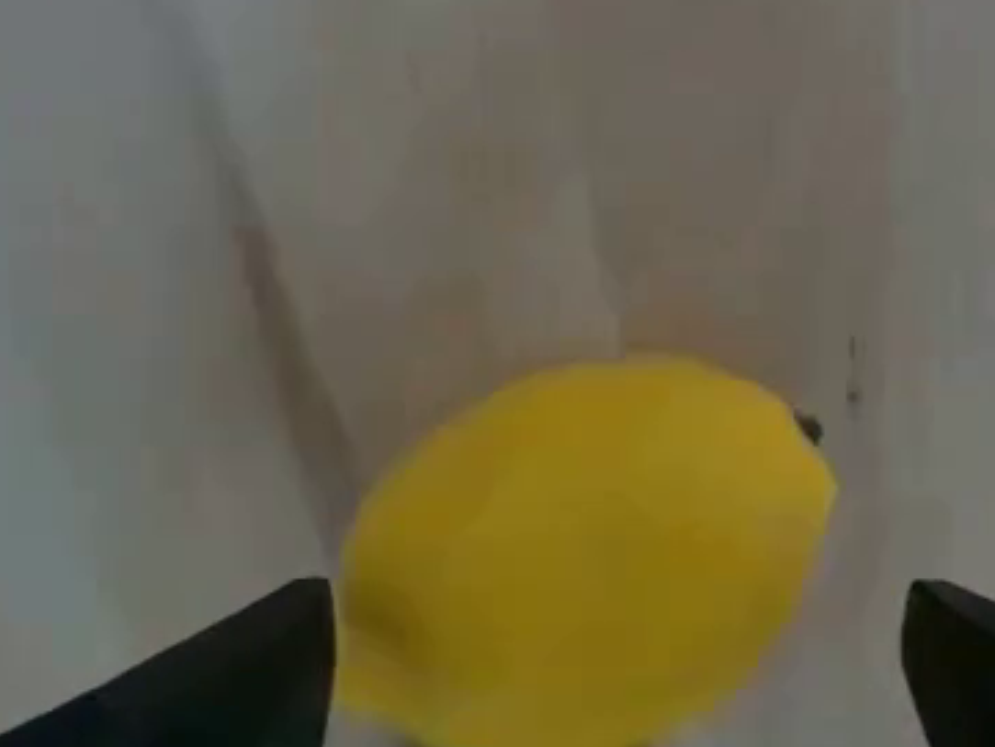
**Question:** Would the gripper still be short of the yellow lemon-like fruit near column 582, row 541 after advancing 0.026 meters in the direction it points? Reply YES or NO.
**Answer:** NO

